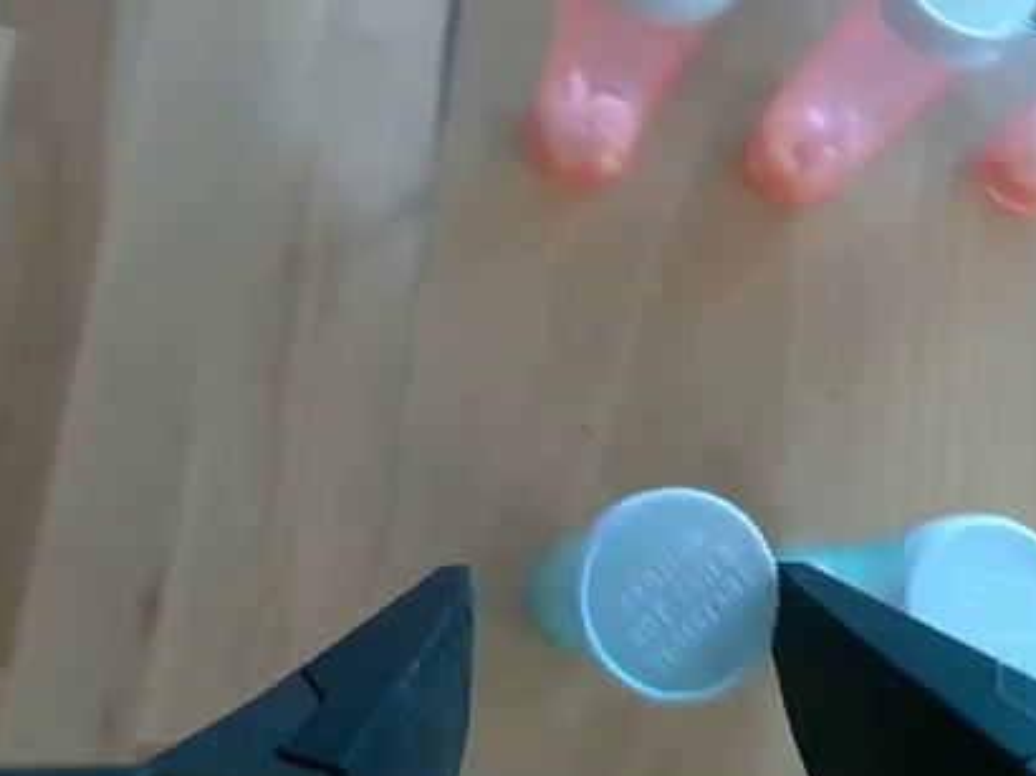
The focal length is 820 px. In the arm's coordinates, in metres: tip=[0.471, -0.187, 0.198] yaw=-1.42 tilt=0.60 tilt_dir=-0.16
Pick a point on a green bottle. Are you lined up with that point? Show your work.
Green bottle: at (675, 592)
Spot straight below the gripper: (635, 595)
Offset right in the picture ≈ 0.003 m
Offset up in the picture ≈ 0.001 m
Picture right, in the arm's axes = (cos(yaw), sin(yaw)) = (cos(-1.42), sin(-1.42)) = (0.150, -0.989)
Picture up, in the arm's axes = (-sin(yaw), cos(yaw)) = (0.989, 0.150)
Move = offset right × picture right + offset up × picture up = 0.003 × (0.150, -0.989) + 0.001 × (0.989, 0.150) = (0.001, -0.003) m
New position = tip + move = (0.471, -0.187) + (0.001, -0.003) = (0.472, -0.190) m
Length of the move = √(0.001² + (-0.003)²) = 0.003 m
Lined up (within 0.02 m)? 0.003 < 0.02, so yes
